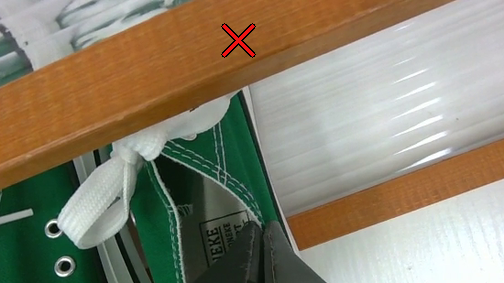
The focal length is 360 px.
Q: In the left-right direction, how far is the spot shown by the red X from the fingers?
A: Left 0.5 centimeters.
